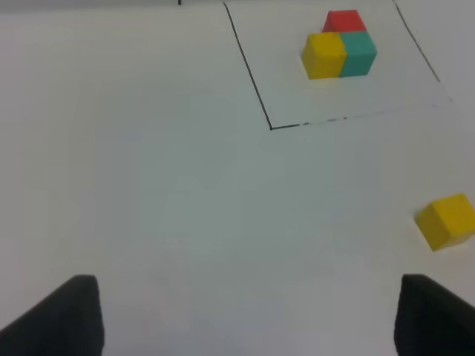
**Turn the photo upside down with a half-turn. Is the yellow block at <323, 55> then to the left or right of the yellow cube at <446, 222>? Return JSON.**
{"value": "right"}

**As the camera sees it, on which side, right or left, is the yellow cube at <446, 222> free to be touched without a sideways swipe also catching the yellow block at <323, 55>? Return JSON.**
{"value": "right"}

